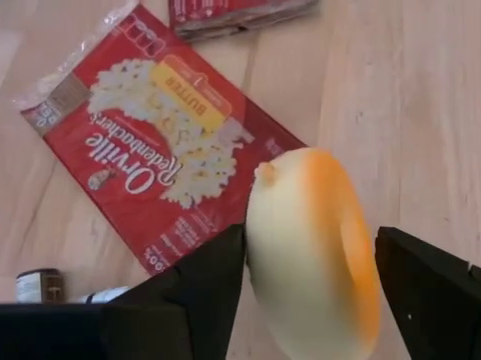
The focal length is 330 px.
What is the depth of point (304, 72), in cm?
20.3
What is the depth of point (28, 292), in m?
0.162
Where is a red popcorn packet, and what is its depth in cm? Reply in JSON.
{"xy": [158, 135], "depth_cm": 18.5}
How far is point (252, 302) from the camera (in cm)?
16.2
